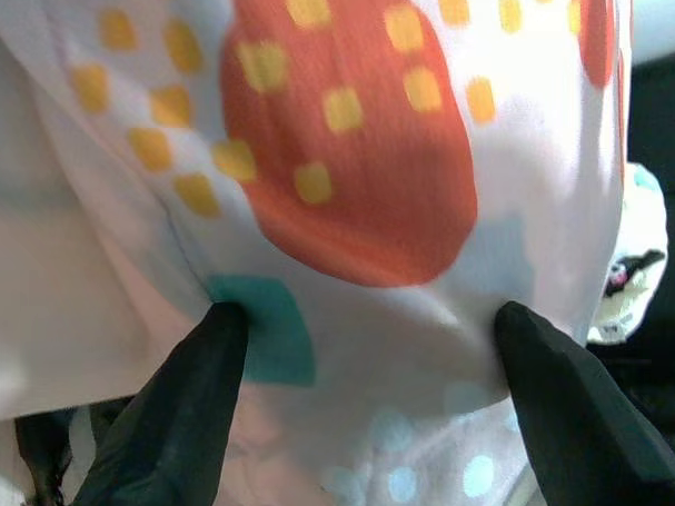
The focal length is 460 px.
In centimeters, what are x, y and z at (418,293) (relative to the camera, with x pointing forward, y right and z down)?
(9.1, 1.6, 0.8)

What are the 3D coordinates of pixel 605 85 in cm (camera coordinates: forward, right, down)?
(10.3, 6.1, -3.8)

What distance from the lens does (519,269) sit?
0.100 metres

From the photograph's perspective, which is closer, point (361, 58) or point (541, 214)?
point (361, 58)

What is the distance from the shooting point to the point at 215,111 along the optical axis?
74 millimetres

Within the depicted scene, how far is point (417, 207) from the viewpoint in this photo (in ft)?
0.280

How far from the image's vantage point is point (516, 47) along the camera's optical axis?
0.085 meters

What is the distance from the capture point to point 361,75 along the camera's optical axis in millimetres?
75

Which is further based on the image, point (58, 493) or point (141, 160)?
point (58, 493)

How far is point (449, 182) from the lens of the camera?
85 mm

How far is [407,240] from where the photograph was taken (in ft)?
0.287

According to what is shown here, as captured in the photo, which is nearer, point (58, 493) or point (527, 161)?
point (527, 161)

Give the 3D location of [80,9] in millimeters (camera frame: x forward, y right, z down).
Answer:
(67, -39, -37)

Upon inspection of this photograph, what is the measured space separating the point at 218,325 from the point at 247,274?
11 millimetres

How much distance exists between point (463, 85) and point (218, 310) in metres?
0.064

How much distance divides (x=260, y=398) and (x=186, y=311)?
28 mm

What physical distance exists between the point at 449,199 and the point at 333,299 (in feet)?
0.097

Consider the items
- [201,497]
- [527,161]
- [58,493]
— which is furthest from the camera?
[58,493]

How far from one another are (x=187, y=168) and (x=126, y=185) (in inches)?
0.57

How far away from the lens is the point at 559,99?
94 millimetres

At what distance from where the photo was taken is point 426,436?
104 millimetres

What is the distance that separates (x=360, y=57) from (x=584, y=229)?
0.070 meters

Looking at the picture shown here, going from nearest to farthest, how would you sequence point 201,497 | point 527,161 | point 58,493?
1. point 201,497
2. point 527,161
3. point 58,493
